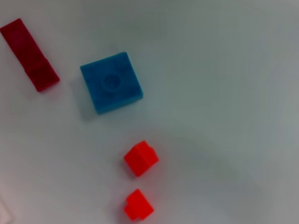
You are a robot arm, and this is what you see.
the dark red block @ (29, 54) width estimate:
0.6 inches
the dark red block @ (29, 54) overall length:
2.0 inches
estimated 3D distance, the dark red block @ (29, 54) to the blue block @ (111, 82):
2.2 inches
